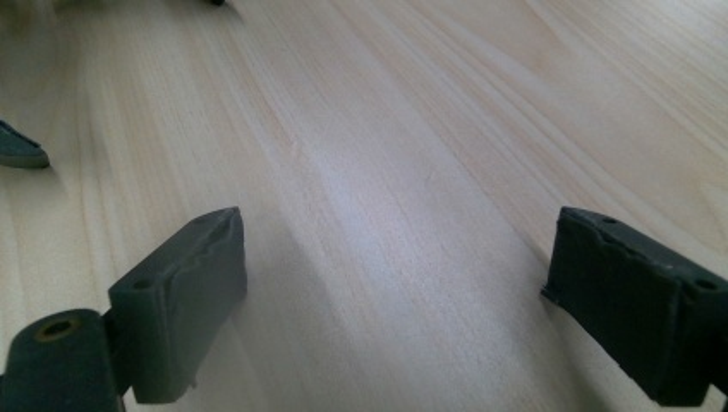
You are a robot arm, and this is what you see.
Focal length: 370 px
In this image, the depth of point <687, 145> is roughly 4.8 in.
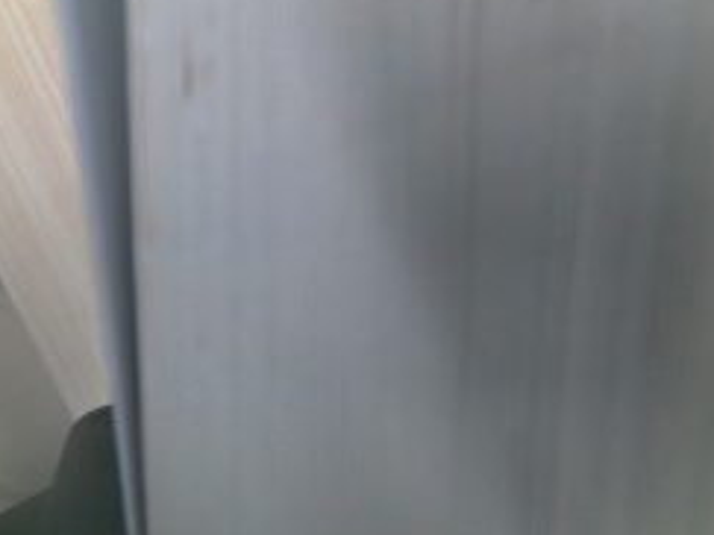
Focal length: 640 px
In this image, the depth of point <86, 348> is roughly 10.8 in.
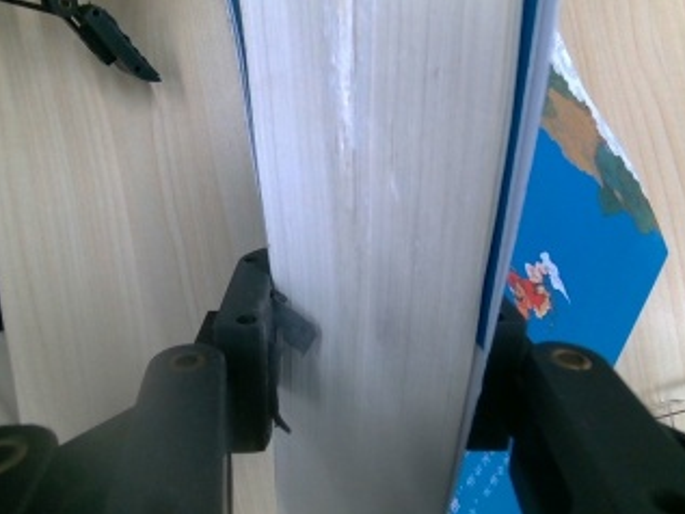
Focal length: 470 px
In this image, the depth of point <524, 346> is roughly 3.2 in.
